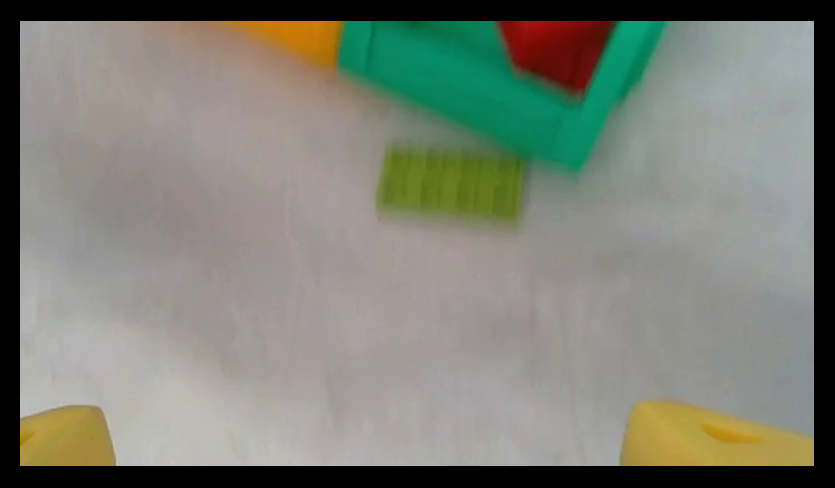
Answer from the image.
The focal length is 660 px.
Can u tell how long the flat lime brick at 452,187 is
Roughly 6.5 centimetres
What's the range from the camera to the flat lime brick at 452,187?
Roughly 29.7 centimetres
